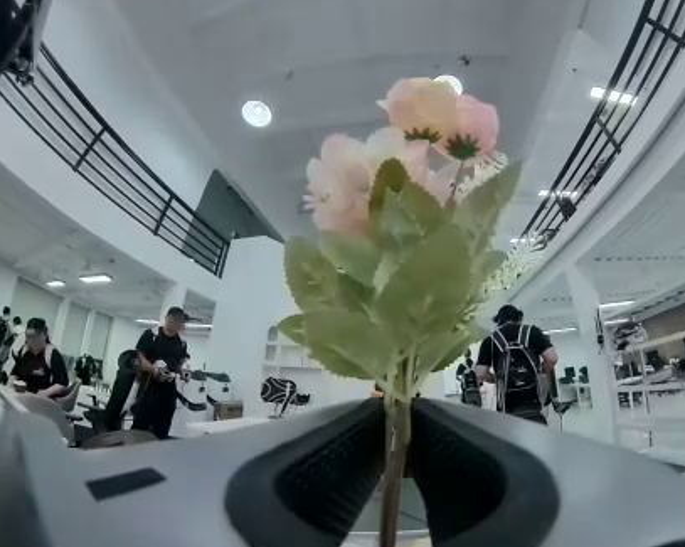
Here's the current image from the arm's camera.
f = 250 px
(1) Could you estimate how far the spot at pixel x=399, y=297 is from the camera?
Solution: 0.09 m
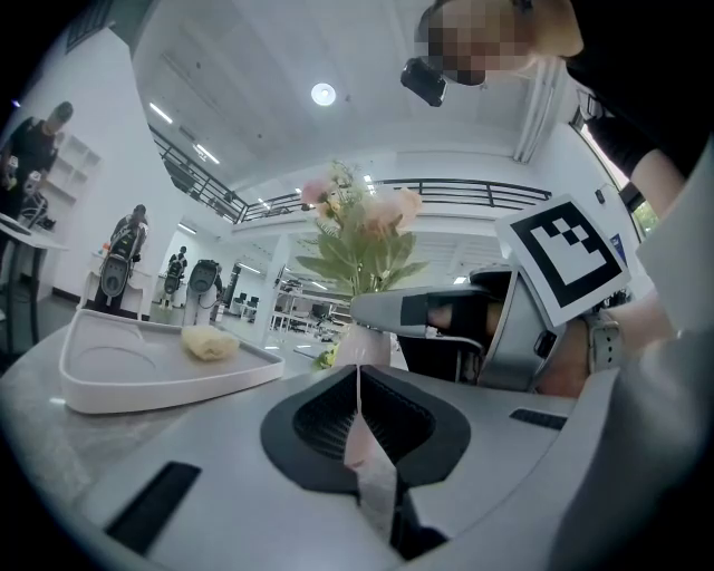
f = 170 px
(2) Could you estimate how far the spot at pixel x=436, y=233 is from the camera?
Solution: 2.31 m
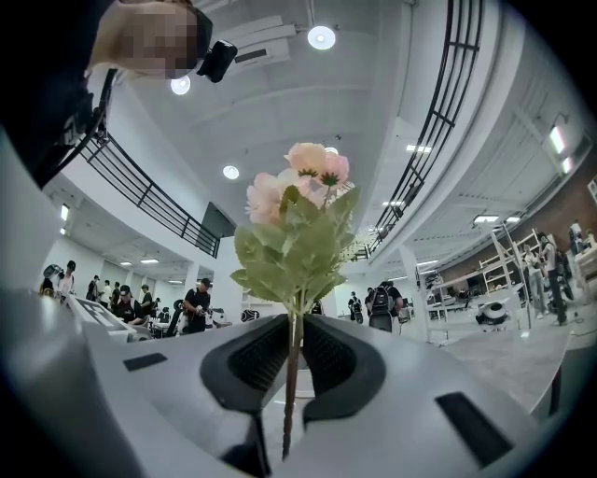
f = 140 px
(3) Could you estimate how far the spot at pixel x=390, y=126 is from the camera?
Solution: 2.48 m
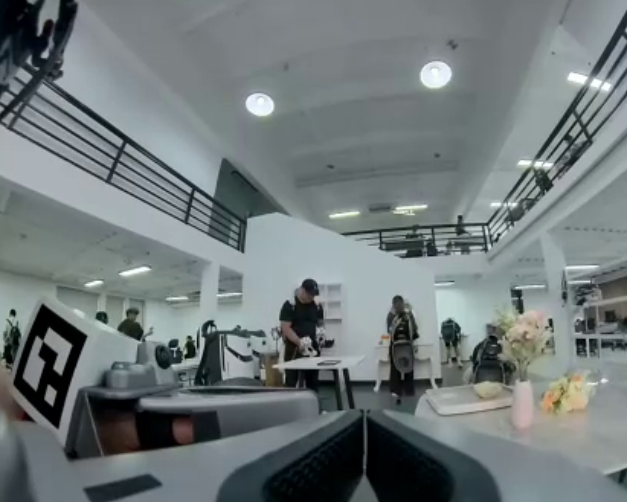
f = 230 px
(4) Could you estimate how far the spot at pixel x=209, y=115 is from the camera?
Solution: 4.40 m
